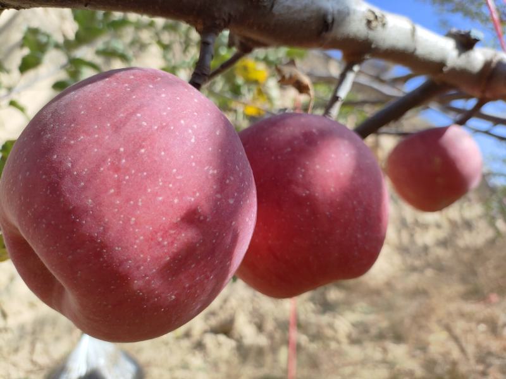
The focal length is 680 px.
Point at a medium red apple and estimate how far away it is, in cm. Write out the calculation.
Pixel: (312, 204)
Endpoints: (309, 289), (313, 116)
Apparent size = √((313 - 309)² + (289 - 116)²) = 173 px
Actual size ≈ 7.6 cm
Distance = focal length · actual size / apparent size = 680 · 7.6 / 173 = 29.9 cm
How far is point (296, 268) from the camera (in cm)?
29.8
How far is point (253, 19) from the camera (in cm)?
26.9
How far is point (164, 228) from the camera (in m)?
0.242
